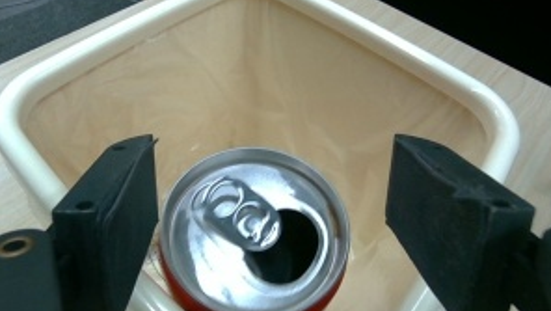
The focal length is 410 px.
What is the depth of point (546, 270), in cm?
6.0
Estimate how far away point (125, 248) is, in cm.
7.8
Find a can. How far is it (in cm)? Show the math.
Position in the image: (255, 231)
Edge pixels: (170, 195), (330, 297)
Apparent size = √((330 - 170)² + (297 - 195)²) = 190 px
True size ≈ 5.3 cm
Depth = focal length · true size / apparent size = 410 · 5.3 / 190 = 11.4 cm
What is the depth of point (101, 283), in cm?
7.0
